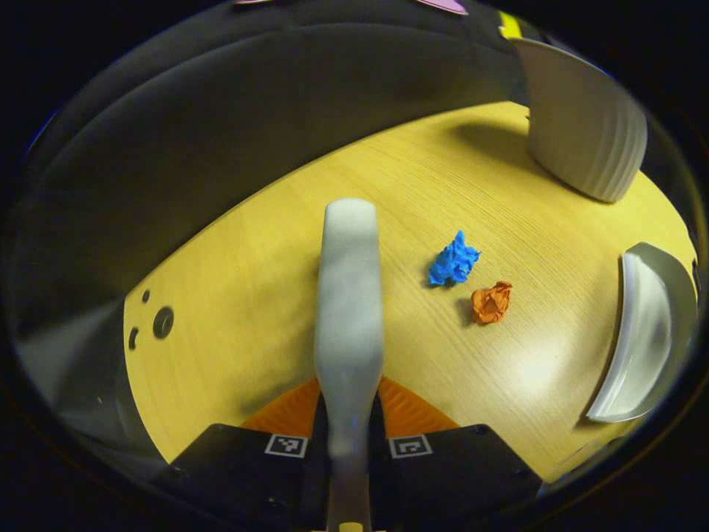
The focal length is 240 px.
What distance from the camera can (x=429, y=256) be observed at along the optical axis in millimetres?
195

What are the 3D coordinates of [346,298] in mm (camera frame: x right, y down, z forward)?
(-4, 19, 124)

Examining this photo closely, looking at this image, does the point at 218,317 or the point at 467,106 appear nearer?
the point at 218,317

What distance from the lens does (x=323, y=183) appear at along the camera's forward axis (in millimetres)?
286

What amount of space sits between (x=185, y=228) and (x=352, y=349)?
30.7 centimetres

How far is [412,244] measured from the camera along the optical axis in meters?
0.206

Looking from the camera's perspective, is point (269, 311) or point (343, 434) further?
point (269, 311)

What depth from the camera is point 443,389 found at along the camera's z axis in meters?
0.135

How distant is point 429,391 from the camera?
137mm

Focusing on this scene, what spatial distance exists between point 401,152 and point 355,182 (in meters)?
0.092

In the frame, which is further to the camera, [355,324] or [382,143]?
[382,143]

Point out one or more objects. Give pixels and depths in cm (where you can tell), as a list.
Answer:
- blue paper ball (453, 260): 16.8 cm
- wooden tabletop (227, 295): 22.2 cm
- white ribbed garbage bin (583, 134)
- small broom (348, 295): 12.5 cm
- orange paper ball (492, 302): 14.5 cm

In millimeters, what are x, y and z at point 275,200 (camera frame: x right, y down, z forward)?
(-105, -99, 291)

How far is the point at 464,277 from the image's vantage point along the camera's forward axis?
167 mm

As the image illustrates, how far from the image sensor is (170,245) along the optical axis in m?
0.270

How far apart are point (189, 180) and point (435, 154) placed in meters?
0.318

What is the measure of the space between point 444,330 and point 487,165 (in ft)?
0.794

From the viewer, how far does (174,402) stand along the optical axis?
0.524 ft
